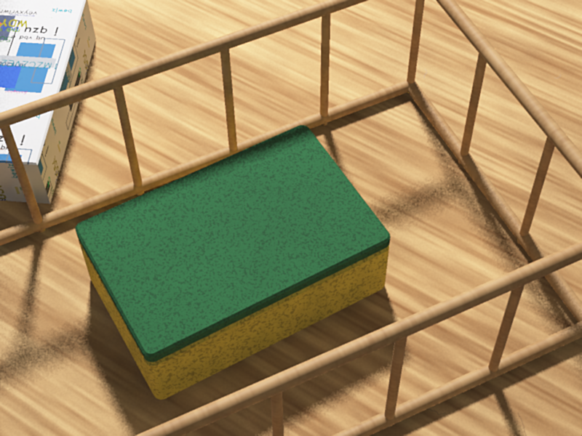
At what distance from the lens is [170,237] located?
42.9 centimetres

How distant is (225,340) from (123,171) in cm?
12.0

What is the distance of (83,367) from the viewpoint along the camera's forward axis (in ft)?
1.438

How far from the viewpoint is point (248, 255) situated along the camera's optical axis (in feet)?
1.388

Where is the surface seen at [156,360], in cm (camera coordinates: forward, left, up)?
(40.1, 5.1, -5.4)

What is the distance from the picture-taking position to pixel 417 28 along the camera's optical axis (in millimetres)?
489

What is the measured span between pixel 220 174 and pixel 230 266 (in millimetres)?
47

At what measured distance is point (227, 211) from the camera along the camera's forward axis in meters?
0.436

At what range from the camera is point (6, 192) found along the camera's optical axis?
1.584 ft

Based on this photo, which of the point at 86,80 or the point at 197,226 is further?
the point at 86,80

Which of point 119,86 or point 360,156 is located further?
point 360,156

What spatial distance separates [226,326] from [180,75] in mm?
171

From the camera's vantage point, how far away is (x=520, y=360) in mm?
431

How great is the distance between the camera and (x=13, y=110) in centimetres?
41.7

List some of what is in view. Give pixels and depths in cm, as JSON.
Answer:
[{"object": "sponge", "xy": [233, 258], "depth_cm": 42.2}]

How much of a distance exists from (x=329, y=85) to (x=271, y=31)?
8.9 centimetres

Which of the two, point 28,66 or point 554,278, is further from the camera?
point 28,66

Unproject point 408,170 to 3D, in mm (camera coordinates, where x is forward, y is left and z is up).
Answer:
(497, -55, 22)
